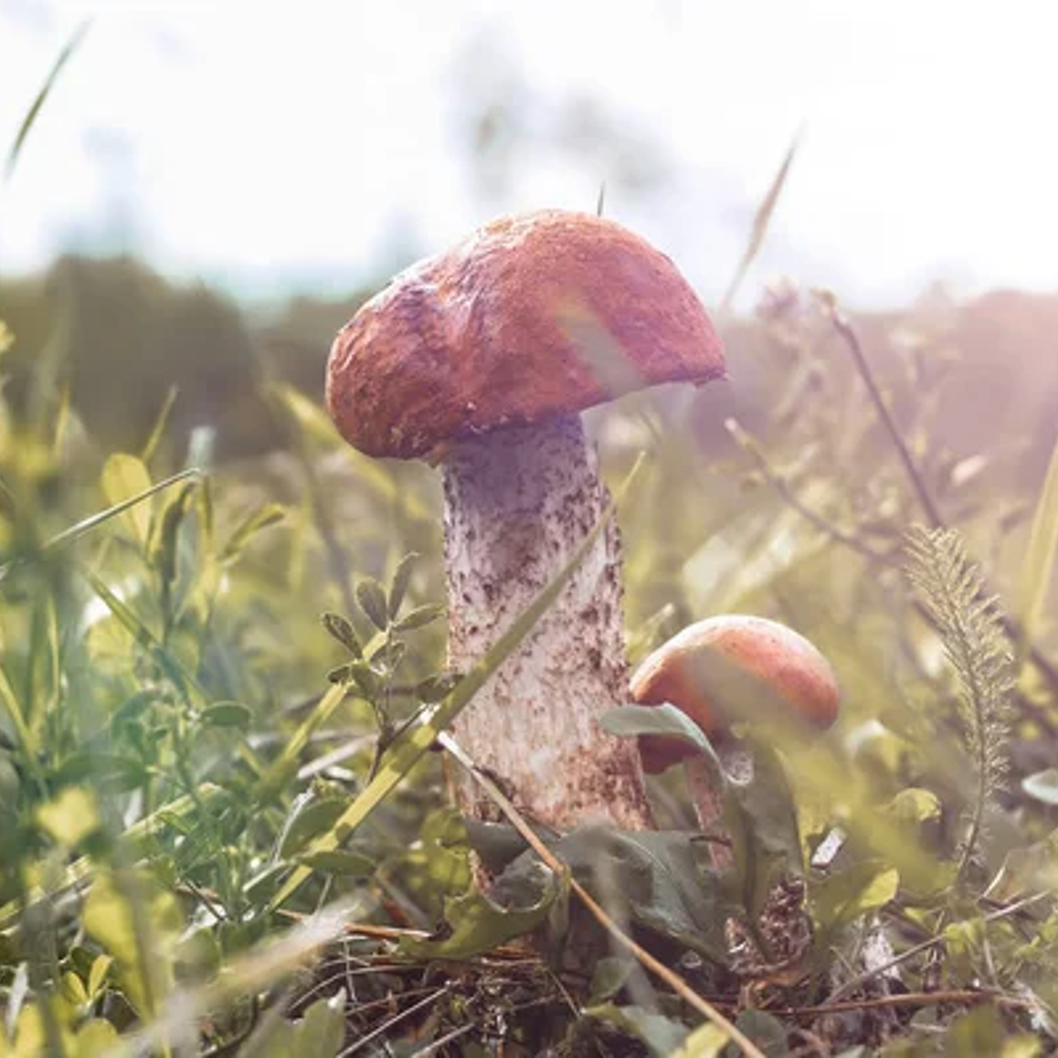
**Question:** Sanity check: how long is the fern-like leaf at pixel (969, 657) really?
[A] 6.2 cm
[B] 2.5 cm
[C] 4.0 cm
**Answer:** A

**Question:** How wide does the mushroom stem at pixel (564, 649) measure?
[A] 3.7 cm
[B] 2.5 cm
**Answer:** A

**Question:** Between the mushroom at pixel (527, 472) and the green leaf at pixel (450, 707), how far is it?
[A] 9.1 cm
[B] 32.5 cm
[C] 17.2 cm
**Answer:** A

